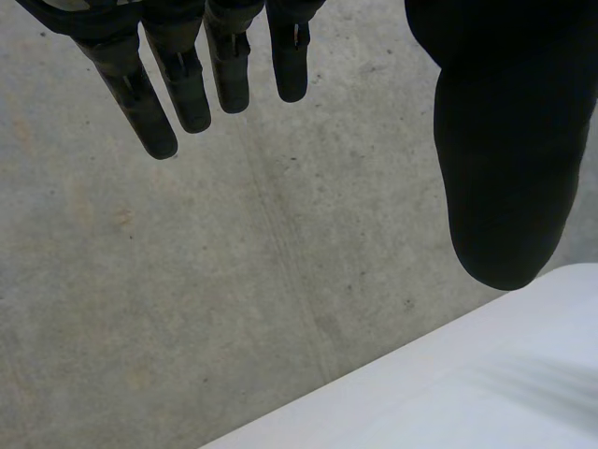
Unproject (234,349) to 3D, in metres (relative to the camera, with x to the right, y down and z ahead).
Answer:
(-0.115, 0.216, 0.649)

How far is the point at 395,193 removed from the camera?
767 millimetres

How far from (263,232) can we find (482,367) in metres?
0.419

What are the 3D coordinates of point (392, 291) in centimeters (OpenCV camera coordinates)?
(18.9, 13.0, 74.6)

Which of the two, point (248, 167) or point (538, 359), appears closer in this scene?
point (538, 359)

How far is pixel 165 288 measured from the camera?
625 mm

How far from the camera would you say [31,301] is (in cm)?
56.8

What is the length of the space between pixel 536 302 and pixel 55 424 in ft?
2.850

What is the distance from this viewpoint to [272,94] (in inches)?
27.94

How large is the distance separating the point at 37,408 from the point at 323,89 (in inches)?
29.13

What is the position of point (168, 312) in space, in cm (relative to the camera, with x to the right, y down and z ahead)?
(-22.4, 14.5, 62.3)

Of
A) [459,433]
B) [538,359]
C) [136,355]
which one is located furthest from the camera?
[136,355]

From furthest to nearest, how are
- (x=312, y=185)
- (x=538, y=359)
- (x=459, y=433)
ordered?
(x=312, y=185)
(x=538, y=359)
(x=459, y=433)

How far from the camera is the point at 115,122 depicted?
624 millimetres

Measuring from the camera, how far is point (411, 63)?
80.7 cm

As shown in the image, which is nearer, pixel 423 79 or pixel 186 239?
pixel 186 239

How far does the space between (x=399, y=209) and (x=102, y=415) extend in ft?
2.138

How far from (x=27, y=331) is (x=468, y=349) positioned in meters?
0.715

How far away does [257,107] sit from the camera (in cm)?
69.9

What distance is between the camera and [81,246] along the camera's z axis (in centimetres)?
59.4

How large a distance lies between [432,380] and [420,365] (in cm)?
6.2

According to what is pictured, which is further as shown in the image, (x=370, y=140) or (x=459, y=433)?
(x=370, y=140)

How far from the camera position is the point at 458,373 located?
1.828 feet
